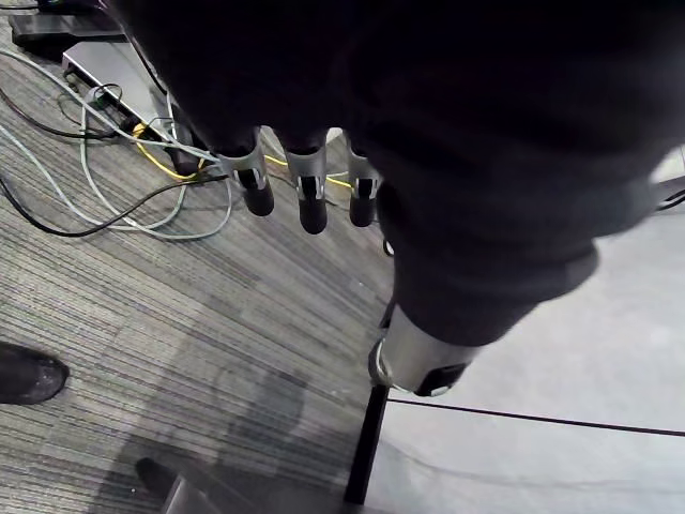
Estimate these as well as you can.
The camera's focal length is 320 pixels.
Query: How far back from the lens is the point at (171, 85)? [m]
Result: It's about 0.070 m away.
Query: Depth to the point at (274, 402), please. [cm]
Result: Close to 63.4 cm.
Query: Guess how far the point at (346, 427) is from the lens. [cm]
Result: Somewhere near 73.2 cm.
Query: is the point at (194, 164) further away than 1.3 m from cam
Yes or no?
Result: no
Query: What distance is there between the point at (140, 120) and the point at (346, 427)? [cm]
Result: 73.2 cm or so.
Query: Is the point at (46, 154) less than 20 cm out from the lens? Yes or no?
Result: no
